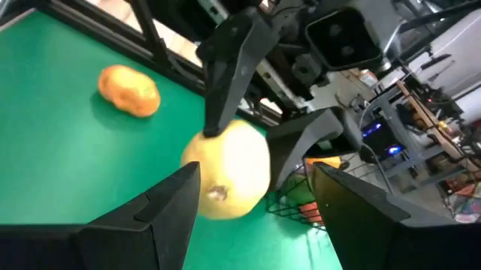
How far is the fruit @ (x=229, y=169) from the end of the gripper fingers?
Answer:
2.0 cm
